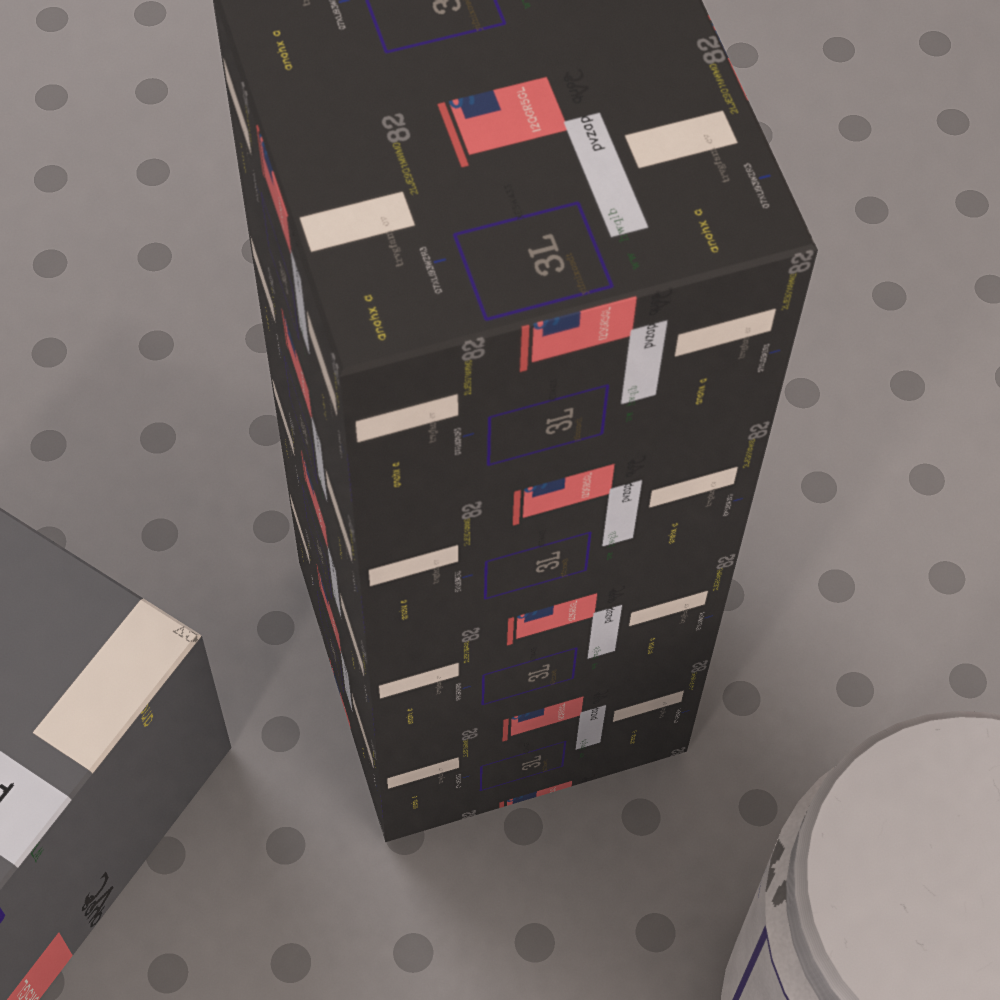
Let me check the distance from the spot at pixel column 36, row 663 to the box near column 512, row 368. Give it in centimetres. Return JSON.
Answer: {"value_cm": 16}
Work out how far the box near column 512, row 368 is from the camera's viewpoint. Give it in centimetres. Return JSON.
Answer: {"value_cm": 32}
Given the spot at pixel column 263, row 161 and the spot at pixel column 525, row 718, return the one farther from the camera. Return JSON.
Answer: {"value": "spot at pixel column 525, row 718"}
